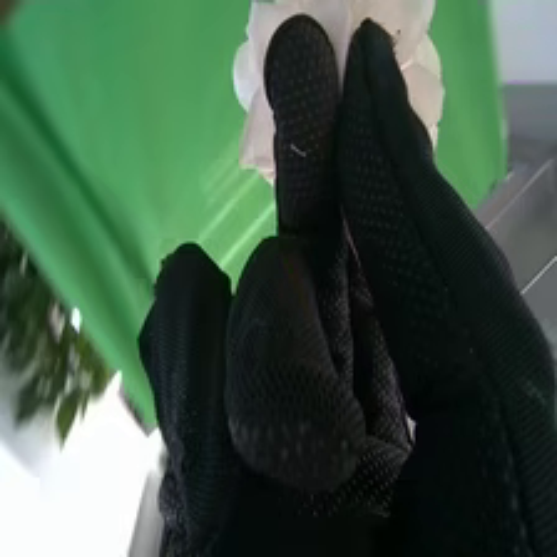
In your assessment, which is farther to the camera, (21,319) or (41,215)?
(21,319)

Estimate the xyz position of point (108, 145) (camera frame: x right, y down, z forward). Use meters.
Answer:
(-0.689, -0.293, 1.110)

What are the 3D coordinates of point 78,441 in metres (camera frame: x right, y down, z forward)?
(-1.793, 0.820, 2.458)

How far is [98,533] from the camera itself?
2493 millimetres

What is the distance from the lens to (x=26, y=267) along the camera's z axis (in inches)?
87.16

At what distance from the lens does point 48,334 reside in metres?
2.311

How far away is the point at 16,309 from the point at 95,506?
1143mm

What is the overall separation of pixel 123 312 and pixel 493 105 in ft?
5.865

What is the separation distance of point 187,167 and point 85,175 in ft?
1.343

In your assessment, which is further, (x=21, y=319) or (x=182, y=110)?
(x=21, y=319)

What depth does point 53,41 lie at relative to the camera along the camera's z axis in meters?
0.997

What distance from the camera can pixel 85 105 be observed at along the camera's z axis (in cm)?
106.4

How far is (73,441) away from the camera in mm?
2427

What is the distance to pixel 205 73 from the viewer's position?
1.089 m

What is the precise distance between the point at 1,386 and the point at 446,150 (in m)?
3.136

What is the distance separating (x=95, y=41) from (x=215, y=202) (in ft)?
1.749

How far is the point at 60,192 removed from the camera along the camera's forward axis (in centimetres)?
113.1

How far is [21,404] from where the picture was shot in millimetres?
2207

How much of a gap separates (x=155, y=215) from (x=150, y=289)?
0.209 m

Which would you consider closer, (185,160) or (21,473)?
(185,160)

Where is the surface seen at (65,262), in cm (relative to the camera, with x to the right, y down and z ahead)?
(-88.5, -3.3, 114.3)
